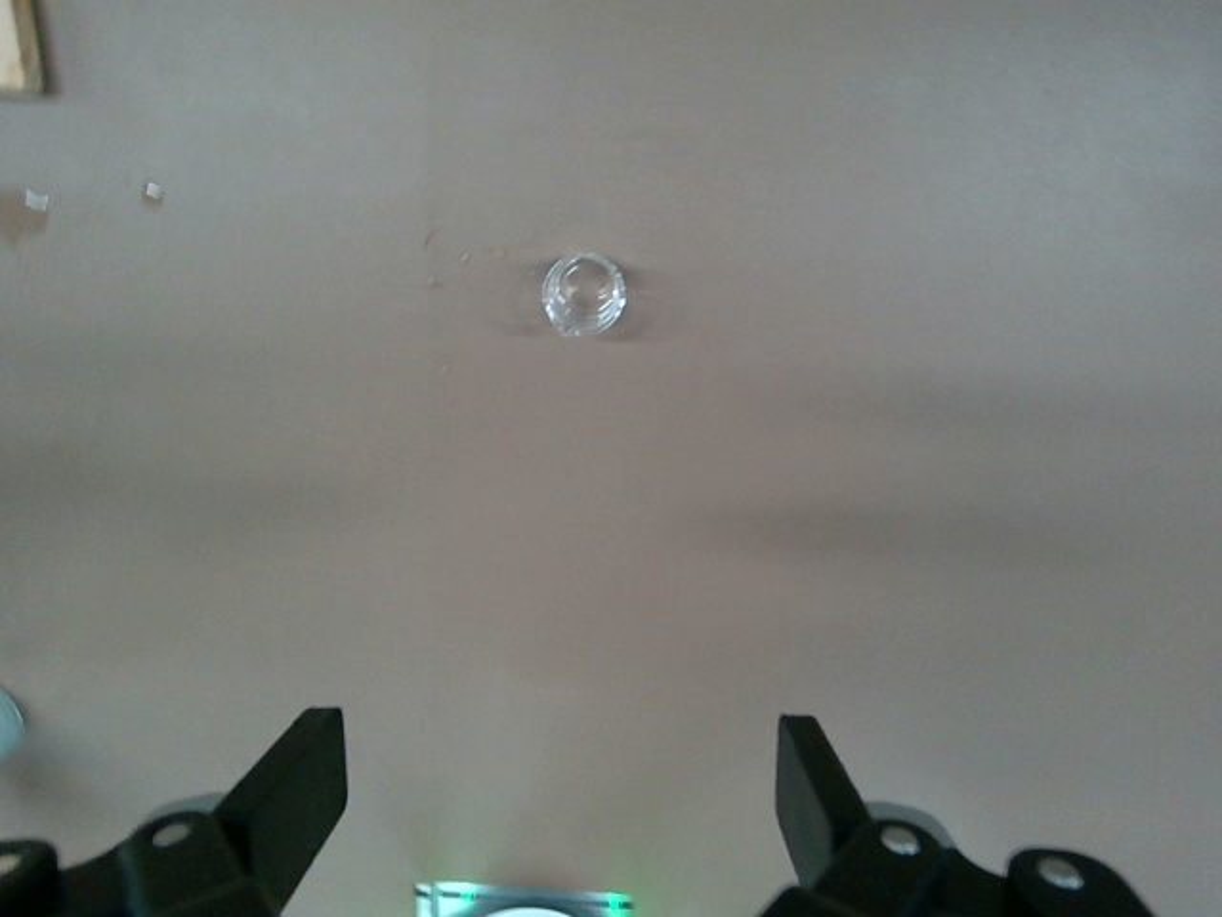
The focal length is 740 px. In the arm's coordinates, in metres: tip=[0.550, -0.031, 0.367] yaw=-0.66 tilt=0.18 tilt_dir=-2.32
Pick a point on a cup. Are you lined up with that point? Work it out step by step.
Cup: at (583, 298)
Spot straight below the gripper: (602, 393)
Offset right in the image ≈ -0.012 m
Offset up in the image ≈ 0.066 m
Image right, in the arm's axes = (cos(yaw), sin(yaw)) = (cos(-0.66), sin(-0.66)) = (0.790, -0.613)
Image up, in the arm's axes = (-sin(yaw), cos(yaw)) = (0.613, 0.790)
Move = offset right × image right + offset up × image up = -0.012 × (0.790, -0.613) + 0.066 × (0.613, 0.790) = (0.031, 0.059) m
Goal = tip + move = (0.550, -0.031) + (0.031, 0.059) = (0.581, 0.028) m
Distance to move = √(0.031² + 0.059²) = 0.067 m
Lined up (within 0.02 m)? 0.067 ≥ 0.02, so no
